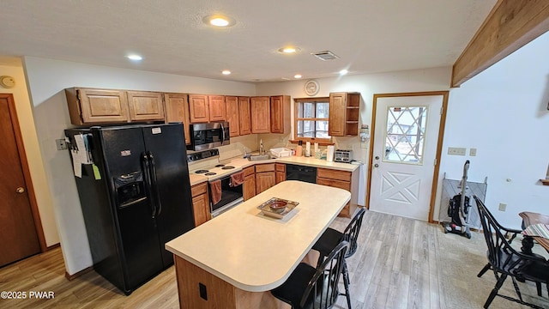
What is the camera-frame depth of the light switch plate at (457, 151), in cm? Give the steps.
Opposite edges: (447, 150), (465, 151)
True size parallel to the image plane ≈ 27.9 cm
Size in the image = √((465 - 447)² + (151 - 150)²) = 18 px
Focal length ≈ 230 px
Distance = focal length · true size / size in the image = 230 · 27.9 / 18 = 356.5 cm
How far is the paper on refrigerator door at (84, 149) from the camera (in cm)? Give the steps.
Opposite edges: (80, 134), (86, 164)
True size parallel to the image plane ≈ 29.7 cm
Size in the image = √((86 - 80)² + (164 - 134)²) = 31 px
Distance = focal length · true size / size in the image = 230 · 29.7 / 31 = 220.4 cm
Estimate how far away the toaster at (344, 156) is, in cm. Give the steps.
Opposite edges: (334, 156), (352, 156)
True size parallel to the image plane ≈ 33.3 cm
Size in the image = 352 - 334 = 18 px
Distance = focal length · true size / size in the image = 230 · 33.3 / 18 = 425.5 cm
